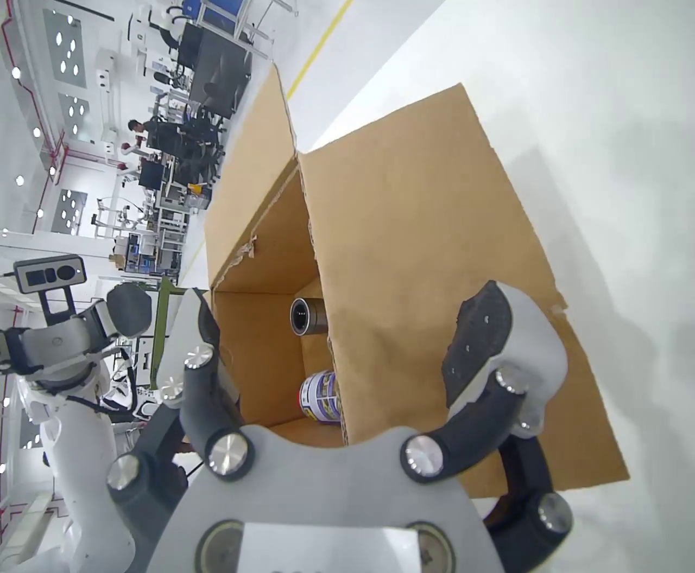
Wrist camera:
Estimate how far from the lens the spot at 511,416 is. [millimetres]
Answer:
About 63 mm.
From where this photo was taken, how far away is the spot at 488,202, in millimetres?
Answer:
Close to 145 mm.
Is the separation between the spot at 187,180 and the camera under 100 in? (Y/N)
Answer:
N
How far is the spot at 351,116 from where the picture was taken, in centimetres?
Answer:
Roughly 42.7 cm from the viewpoint.
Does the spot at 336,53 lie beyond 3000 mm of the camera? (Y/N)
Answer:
N
